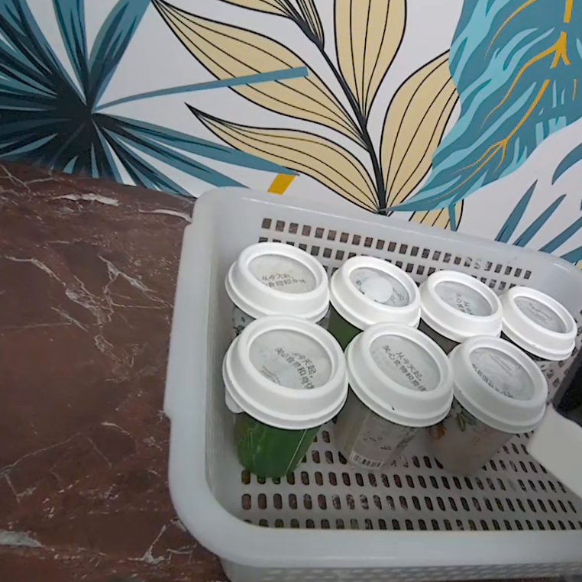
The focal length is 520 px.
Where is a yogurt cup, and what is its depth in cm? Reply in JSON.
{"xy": [285, 370], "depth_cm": 29.7}
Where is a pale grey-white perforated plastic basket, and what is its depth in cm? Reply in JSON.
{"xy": [366, 516], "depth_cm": 32.8}
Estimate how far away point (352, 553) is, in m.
0.197
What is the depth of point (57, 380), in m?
0.337
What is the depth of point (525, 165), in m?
0.674
